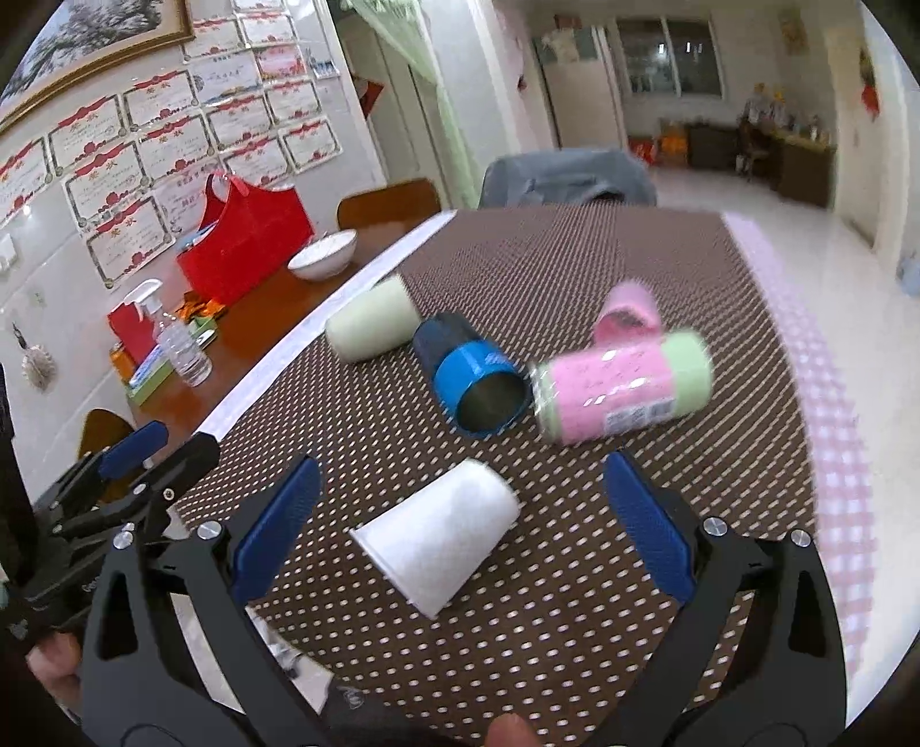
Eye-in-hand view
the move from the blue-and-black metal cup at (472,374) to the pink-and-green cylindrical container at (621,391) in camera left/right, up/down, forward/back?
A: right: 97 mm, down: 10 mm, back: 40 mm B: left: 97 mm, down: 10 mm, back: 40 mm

A

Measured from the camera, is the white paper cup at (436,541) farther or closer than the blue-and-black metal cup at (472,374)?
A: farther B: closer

B

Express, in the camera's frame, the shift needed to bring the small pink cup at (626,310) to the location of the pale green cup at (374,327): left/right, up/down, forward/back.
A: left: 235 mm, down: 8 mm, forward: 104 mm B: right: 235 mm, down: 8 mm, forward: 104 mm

A

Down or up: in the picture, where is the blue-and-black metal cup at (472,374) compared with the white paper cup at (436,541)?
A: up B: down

A

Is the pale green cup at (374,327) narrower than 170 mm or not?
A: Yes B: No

A

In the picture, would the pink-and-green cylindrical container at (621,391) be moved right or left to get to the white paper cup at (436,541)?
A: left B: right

A

